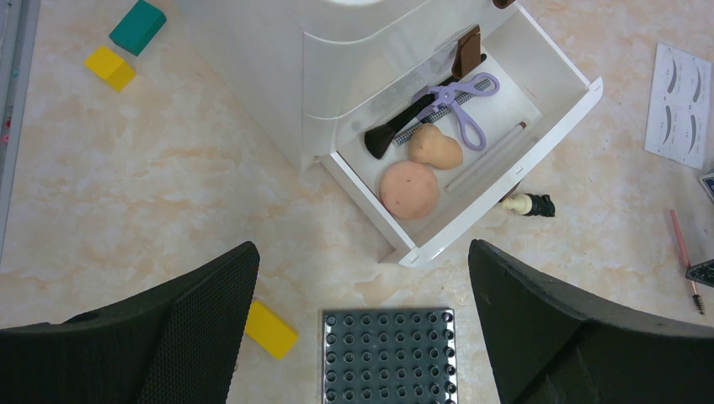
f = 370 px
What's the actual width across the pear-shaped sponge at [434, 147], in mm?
33
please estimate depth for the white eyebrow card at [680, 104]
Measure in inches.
18
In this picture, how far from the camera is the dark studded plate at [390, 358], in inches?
13
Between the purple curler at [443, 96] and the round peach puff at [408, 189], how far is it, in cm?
10
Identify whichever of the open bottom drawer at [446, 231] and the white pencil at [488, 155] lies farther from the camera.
white pencil
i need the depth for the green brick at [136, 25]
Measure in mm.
344
